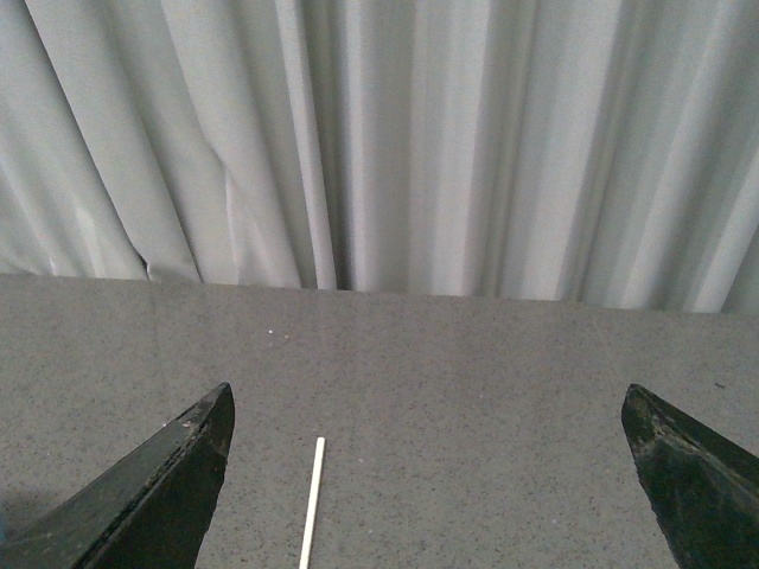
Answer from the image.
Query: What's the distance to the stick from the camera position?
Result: 45.5 cm
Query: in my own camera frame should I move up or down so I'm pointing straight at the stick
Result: down
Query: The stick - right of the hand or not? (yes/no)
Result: no
